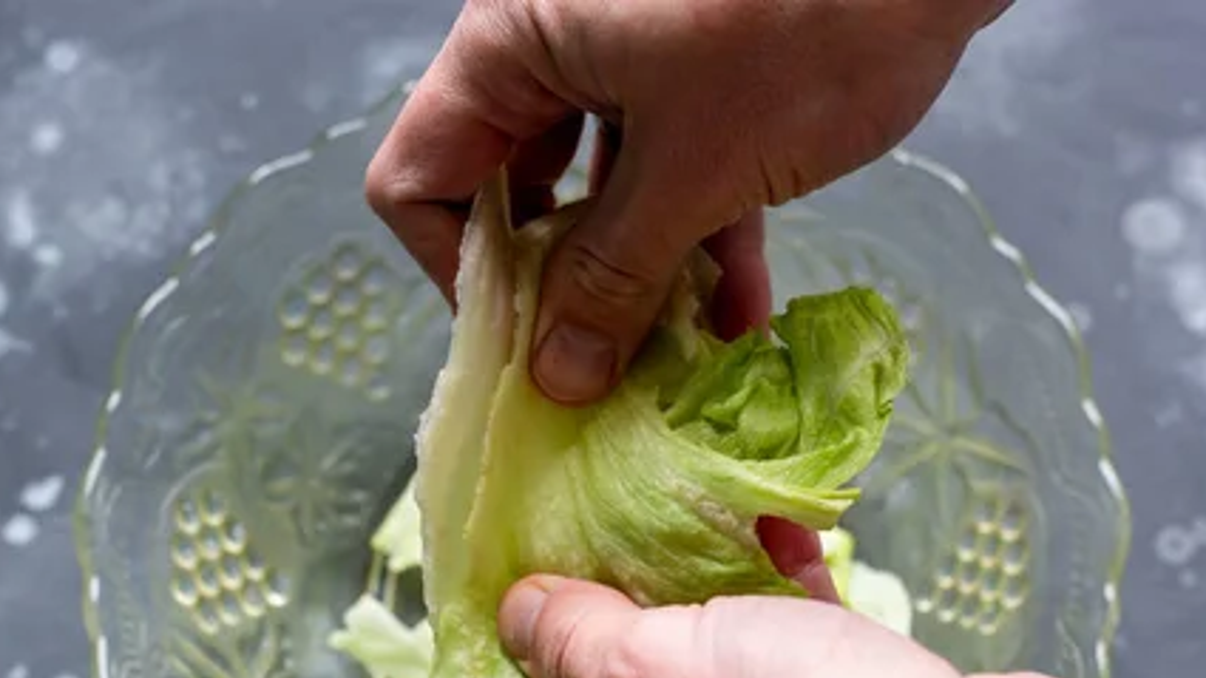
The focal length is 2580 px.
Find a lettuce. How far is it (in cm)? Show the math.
Position in the image: (620, 472)
Opposite edges: (432, 614), (869, 290)
Span in pixels = sqrt((869 - 432)^2 + (614 - 290)^2) = 544 px
Physical span: about 10.3 cm
Depth = focal length * physical span / span in pixels = 2580 * 10.3 / 544 = 48.8 cm
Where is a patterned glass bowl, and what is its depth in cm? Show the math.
Position in the image: (333, 449)
Opposite edges: (95, 670), (1099, 424)
Span in pixels = sqrt((1099 - 95)^2 + (670 - 424)^2) = 1034 px
Physical span: about 22.1 cm
Depth = focal length * physical span / span in pixels = 2580 * 22.1 / 1034 = 55.1 cm
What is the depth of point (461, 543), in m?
0.503
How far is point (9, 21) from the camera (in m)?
0.628
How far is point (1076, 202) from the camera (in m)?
0.616
